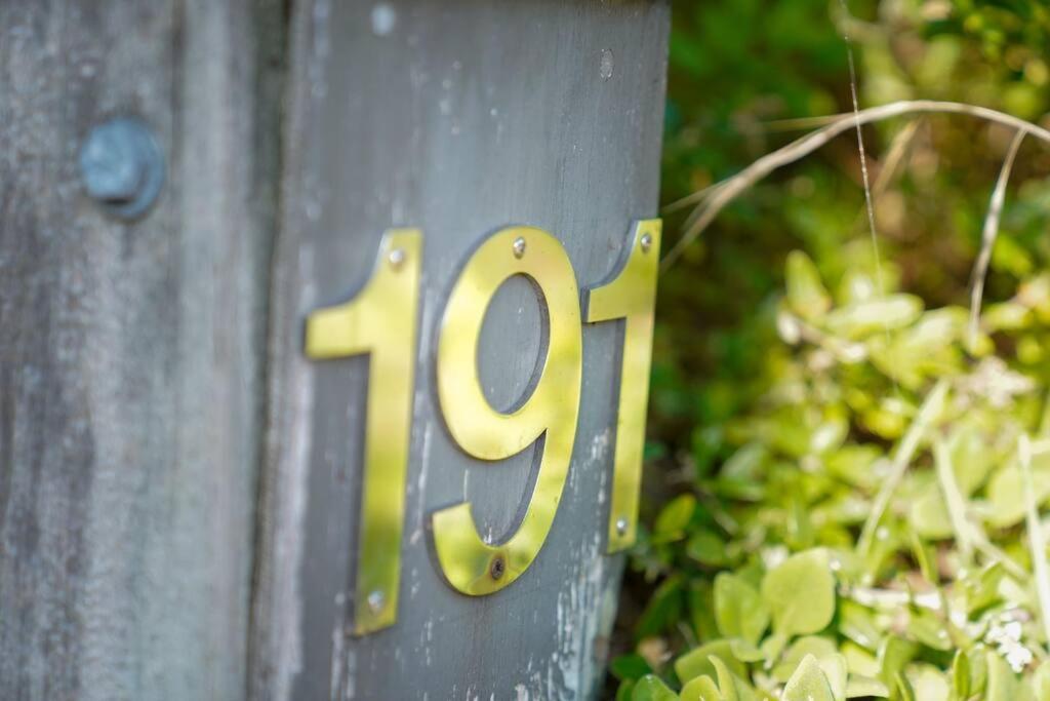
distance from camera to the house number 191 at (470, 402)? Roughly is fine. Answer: About 0.45 m
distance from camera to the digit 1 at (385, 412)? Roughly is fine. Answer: About 0.42 m
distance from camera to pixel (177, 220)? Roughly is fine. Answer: About 0.41 m
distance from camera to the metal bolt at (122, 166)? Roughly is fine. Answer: About 0.41 m
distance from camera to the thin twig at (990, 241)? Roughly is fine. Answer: About 0.57 m
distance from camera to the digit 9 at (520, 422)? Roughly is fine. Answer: About 0.47 m
